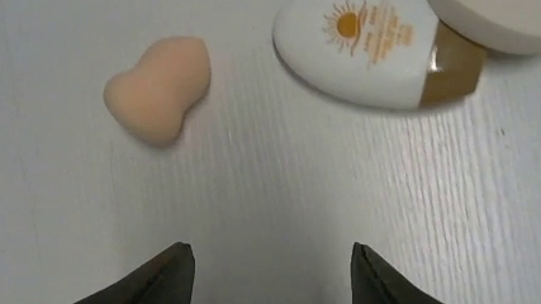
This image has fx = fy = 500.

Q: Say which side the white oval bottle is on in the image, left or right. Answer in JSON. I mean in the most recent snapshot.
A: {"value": "right"}
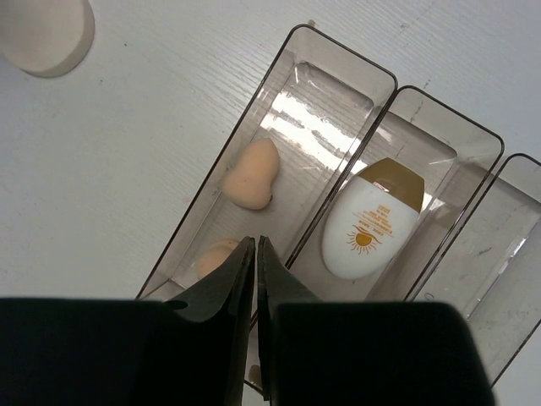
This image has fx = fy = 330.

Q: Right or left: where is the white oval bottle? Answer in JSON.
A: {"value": "right"}
